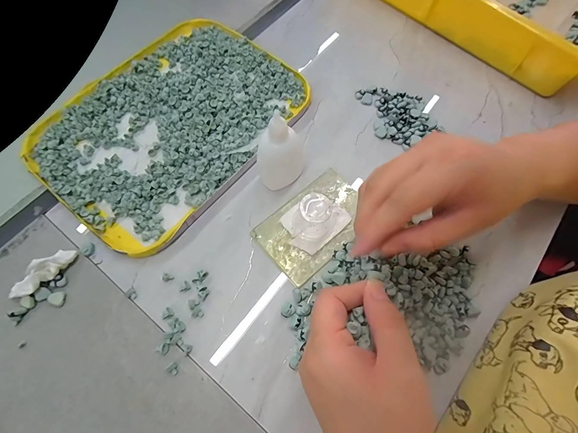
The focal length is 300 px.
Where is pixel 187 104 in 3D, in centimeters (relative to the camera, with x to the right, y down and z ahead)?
(-11.2, -12.4, 32.8)

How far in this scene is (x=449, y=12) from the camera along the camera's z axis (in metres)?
0.35

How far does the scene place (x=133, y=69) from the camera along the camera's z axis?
35.1 cm

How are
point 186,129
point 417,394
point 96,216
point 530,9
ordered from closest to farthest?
point 417,394 < point 96,216 < point 186,129 < point 530,9

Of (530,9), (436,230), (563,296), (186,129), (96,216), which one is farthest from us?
(530,9)

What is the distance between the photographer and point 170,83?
34.1 centimetres

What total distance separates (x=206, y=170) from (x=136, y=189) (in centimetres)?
6.9

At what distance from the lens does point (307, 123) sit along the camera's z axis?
335 millimetres

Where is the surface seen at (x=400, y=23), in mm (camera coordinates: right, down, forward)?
(150, -258, 398)

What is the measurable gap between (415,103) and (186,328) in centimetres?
32.7

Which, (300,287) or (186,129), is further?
(186,129)

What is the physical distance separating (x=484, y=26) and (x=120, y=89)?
417mm

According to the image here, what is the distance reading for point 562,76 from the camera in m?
0.31

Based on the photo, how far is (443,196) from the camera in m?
0.17

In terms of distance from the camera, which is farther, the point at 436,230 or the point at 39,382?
the point at 39,382

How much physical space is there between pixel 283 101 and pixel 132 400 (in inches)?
12.41

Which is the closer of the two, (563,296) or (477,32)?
(563,296)

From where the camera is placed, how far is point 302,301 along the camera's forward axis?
0.26m

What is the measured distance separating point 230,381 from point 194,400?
3.0 cm

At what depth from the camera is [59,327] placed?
25.2 cm

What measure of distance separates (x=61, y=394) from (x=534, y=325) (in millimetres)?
357

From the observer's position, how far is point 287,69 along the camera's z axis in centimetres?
35.2

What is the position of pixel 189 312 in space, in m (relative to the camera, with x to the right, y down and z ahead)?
(-0.085, 0.082, 0.254)
